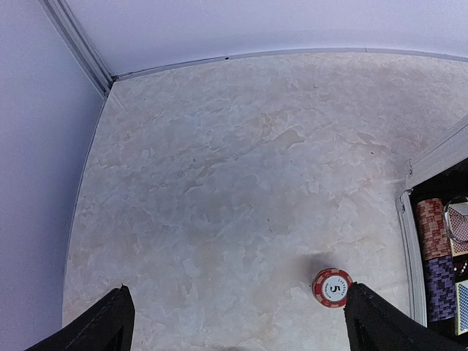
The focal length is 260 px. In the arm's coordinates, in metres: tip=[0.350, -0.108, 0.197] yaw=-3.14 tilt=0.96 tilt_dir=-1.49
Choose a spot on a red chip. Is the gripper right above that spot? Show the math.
Red chip: at (332, 281)
Spot straight below the gripper: (258, 303)
Gap right in the picture ≈ 0.075 m
Gap up in the picture ≈ 0.015 m
Picture right, in the arm's axes = (cos(yaw), sin(yaw)) = (cos(-3.14), sin(-3.14)) = (-1.000, -0.002)
Picture up, in the arm's axes = (-sin(yaw), cos(yaw)) = (0.002, -1.000)
Move = gap right × picture right + gap up × picture up = 0.075 × (-1.000, -0.002) + 0.015 × (0.002, -1.000) = (-0.075, -0.015) m
Target = tip + move = (0.350, -0.108) + (-0.075, -0.015) = (0.275, -0.123) m
Distance to move = √((-0.075)² + (-0.015)²) = 0.076 m
Lined up (within 0.02 m)? 0.076 ≥ 0.02, so no
